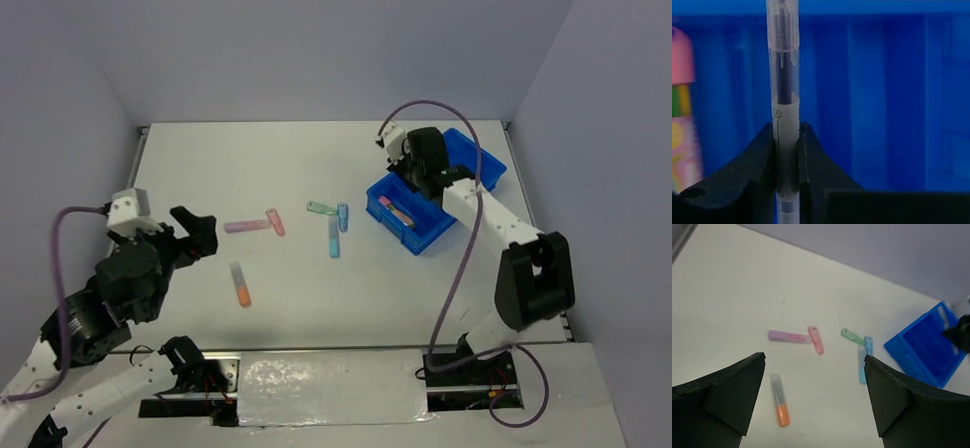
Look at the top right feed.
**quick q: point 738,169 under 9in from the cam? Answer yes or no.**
Yes.

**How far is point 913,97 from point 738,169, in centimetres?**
25.2cm.

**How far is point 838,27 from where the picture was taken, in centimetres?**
26.2cm.

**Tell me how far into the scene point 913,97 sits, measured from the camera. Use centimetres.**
31.6cm.

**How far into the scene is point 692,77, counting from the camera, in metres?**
0.230m.

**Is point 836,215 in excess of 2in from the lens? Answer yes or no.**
No.

